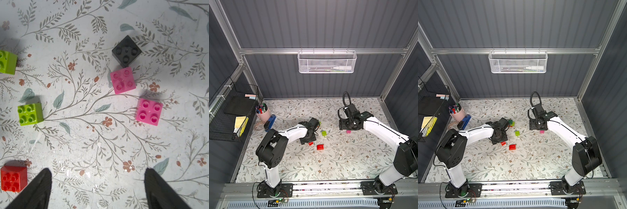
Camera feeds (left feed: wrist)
**What is the up/down distance the TCP must travel in the tool frame to align with the black brick at (x=126, y=51)? (Unit: m)**
0.063 m up

**In the left-right direction, how far is the lime brick at (x=30, y=114) from the fingers? (Unit: m)**
0.115 m to the left

**How far is the black brick at (x=126, y=51) beyond where the jaws currently end, along the gripper axis? (Unit: m)**
0.139 m

**Would the gripper have to move left or right to meet the red brick at (x=14, y=178)?**
Left

**In the approach direction, what's the distance between the fingertips and the red brick at (x=14, y=178)? (Unit: m)**
0.081 m

**I'm aiming for the black brick at (x=126, y=51): left or right from here?**
Right

**Give the along-axis distance from the fingertip plane to the lime brick at (x=30, y=114). (Unit: m)**
0.121 m

